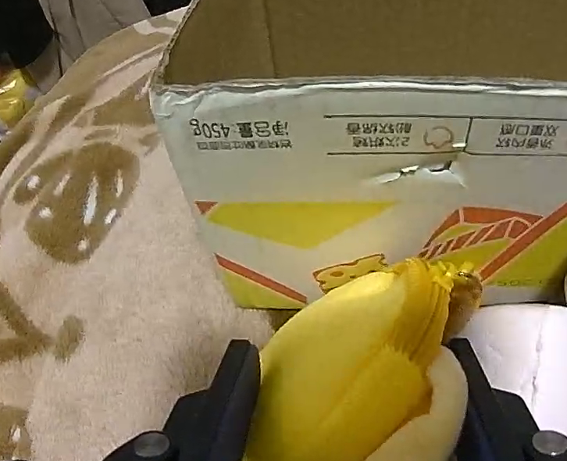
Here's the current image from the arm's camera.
Taking depth into account, what's the distance between the spot at pixel (299, 250) and the spot at pixel (395, 219)? A rough figure will do. Reply in plain English.
Answer: Close to 4 centimeters.
Range to the spot at pixel (289, 352)? A rough figure will do. Reply in plain English.
Answer: It's about 11 centimeters away.
i need the depth for the spot at pixel (201, 91)
A rough figure will do. Reply in plain English.
Answer: I'd estimate 11 centimeters.
Depth reading at the spot at pixel (279, 36)? A rough figure will do. Reply in plain English.
Answer: About 25 centimeters from the camera.
